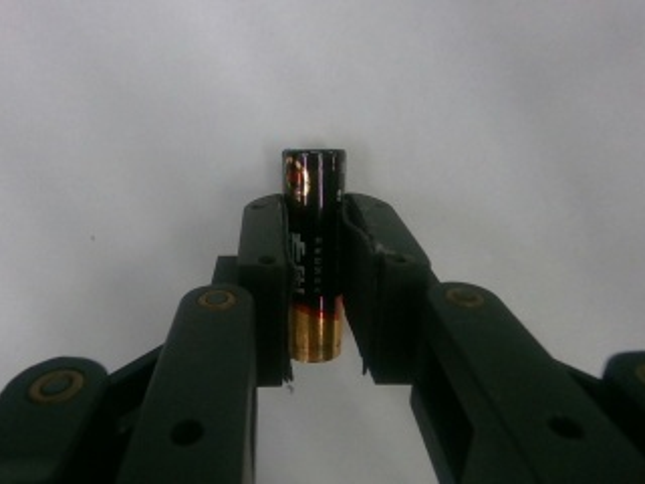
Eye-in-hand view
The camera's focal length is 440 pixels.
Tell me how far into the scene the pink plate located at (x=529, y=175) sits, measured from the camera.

not visible

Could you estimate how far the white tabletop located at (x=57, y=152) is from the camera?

approximately 0.103 meters

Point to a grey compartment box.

not in frame

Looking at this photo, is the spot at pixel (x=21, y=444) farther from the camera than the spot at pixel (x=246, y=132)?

no

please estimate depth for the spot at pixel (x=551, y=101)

approximately 0.108 meters

